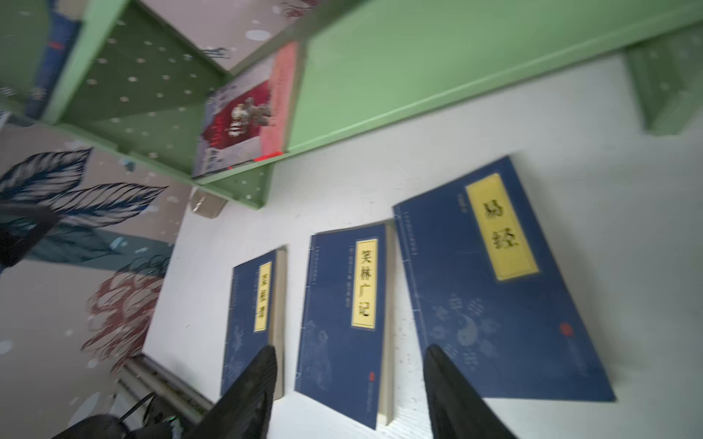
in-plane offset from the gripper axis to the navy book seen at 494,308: 126 mm to the right, 75 mm down
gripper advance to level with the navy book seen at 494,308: 93 mm
